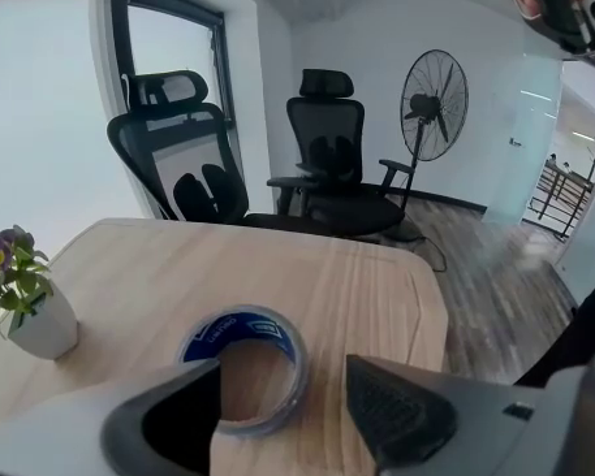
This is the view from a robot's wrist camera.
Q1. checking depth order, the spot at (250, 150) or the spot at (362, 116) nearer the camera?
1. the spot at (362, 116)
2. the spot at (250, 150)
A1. 1

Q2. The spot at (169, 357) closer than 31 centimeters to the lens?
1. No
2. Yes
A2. 2

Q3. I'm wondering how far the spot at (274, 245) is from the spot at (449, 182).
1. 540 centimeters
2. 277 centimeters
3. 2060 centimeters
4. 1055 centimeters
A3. 2

